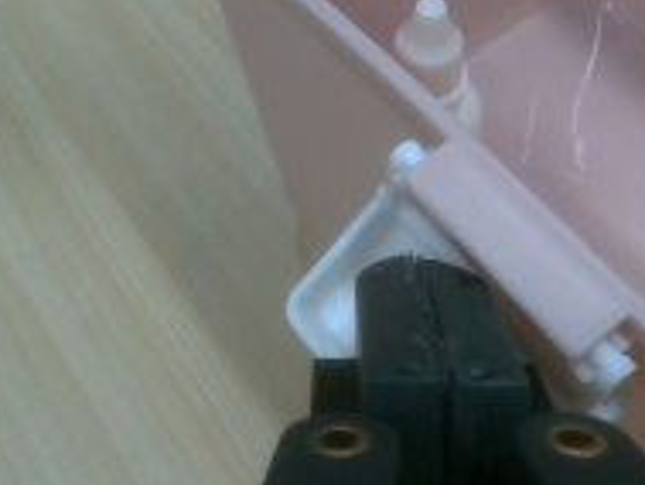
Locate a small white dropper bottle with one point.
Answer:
(431, 46)

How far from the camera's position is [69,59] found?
0.280 metres

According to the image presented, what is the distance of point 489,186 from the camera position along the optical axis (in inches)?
3.00

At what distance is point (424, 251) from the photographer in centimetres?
8.7

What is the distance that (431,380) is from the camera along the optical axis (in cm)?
7.2

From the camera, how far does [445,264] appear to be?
8.5cm

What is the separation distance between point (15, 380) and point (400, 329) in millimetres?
180

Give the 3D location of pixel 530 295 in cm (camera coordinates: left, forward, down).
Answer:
(-2.0, 7.2, 0.5)

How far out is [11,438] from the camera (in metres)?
0.217

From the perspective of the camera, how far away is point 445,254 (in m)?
0.085

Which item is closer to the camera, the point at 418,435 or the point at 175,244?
the point at 418,435

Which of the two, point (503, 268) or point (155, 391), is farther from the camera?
point (155, 391)

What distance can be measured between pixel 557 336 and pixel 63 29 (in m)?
0.265

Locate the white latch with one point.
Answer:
(339, 295)

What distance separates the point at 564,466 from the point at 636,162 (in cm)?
19.0

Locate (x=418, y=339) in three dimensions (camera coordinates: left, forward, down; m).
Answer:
(-0.010, 0.078, 0.010)

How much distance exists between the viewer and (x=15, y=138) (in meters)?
0.267

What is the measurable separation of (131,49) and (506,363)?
23.9 cm

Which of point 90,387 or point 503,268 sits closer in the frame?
point 503,268
